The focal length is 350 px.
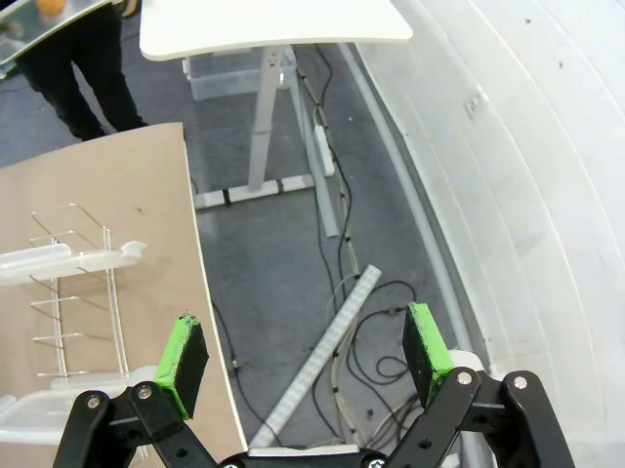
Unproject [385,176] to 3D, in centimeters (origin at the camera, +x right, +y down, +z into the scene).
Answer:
(33.0, -29.8, 160.0)

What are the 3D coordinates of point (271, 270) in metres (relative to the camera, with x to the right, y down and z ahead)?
(-0.160, 0.112, 1.367)

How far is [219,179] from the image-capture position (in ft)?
4.774

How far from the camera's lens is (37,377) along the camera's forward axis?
13.36 inches

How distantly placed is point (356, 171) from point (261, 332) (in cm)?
82.3

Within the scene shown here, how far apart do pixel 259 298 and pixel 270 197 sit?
42.3 cm

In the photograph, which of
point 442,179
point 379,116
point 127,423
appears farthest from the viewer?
point 379,116

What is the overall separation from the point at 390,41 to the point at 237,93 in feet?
3.728

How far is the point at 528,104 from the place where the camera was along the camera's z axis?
882 mm

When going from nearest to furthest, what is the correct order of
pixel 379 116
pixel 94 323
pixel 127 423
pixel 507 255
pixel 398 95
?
pixel 127 423
pixel 94 323
pixel 507 255
pixel 398 95
pixel 379 116

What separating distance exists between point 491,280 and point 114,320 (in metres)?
1.247

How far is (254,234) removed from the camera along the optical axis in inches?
55.07

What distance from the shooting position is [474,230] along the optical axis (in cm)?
128.0

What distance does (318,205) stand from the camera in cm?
149.3

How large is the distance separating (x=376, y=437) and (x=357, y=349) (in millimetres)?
359

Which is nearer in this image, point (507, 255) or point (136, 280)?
point (136, 280)

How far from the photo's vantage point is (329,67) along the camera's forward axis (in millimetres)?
1798

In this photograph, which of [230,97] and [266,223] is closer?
[266,223]

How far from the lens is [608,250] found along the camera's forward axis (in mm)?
717

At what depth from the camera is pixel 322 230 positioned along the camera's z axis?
145.8 cm

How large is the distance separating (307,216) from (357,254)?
0.854 feet

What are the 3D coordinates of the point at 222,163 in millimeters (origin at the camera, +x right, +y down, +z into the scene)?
(-396, -340, 1486)

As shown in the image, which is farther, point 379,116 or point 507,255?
point 379,116
